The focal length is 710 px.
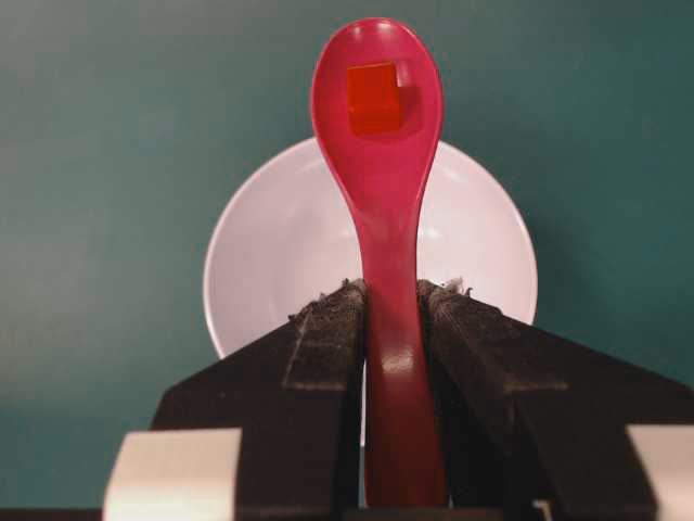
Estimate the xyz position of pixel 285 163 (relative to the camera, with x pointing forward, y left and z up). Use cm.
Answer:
(34.9, 2.8, 5.3)

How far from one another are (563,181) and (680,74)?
10.1 cm

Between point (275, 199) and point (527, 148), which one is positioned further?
point (527, 148)

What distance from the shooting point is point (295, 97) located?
432 mm

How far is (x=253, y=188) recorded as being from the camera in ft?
1.129

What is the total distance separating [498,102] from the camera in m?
0.419

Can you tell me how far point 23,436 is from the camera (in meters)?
0.377

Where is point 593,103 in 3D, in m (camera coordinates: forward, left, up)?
(0.414, -0.148, 0.098)

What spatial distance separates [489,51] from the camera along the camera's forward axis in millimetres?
431

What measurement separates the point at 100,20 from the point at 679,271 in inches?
15.27

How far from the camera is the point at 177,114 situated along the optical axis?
1.427 ft

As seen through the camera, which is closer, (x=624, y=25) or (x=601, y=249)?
(x=601, y=249)

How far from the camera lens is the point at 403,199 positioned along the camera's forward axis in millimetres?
160

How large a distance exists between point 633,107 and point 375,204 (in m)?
0.309

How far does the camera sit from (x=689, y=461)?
7.2 cm

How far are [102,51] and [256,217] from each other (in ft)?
0.627

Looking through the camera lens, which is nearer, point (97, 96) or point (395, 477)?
point (395, 477)

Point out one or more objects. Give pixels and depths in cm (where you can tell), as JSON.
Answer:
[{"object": "red block", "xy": [374, 98]}, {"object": "spoon", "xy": [380, 163], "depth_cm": 16.3}]
